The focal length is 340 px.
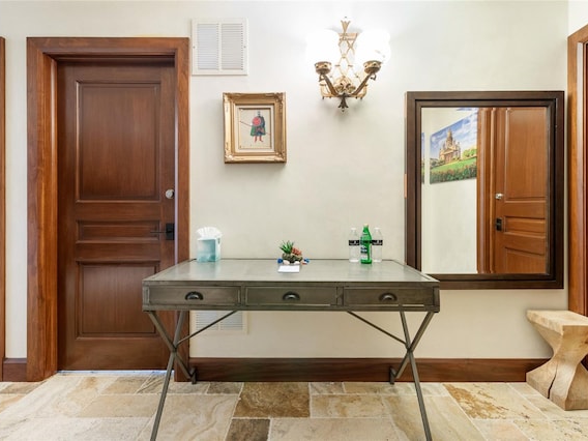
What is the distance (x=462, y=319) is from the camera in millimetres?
2363

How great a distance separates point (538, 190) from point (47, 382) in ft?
11.8

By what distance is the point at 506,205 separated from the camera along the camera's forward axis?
2.29 m

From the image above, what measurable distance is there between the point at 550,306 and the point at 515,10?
6.71 feet

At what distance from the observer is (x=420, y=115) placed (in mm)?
2291

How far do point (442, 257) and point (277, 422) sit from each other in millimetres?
1469

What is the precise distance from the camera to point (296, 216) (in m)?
2.37

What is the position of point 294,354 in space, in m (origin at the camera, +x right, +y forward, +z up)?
(0.01, 2.38, -0.93)

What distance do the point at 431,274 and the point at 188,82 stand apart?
2.12 meters

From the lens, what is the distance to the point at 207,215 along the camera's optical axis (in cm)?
238

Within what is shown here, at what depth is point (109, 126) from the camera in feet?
8.27

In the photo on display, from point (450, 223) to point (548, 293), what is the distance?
33.3 inches

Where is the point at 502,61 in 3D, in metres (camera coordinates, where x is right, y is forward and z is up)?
(1.43, 2.31, 1.09)

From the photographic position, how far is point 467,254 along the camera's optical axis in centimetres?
231

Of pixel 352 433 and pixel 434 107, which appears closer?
pixel 352 433

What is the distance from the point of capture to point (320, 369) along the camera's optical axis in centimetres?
235

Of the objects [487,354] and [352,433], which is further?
[487,354]

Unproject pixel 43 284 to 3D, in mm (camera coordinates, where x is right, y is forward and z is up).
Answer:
(-1739, 2403, -443)

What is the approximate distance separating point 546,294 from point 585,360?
483 mm

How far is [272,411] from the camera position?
2024 millimetres
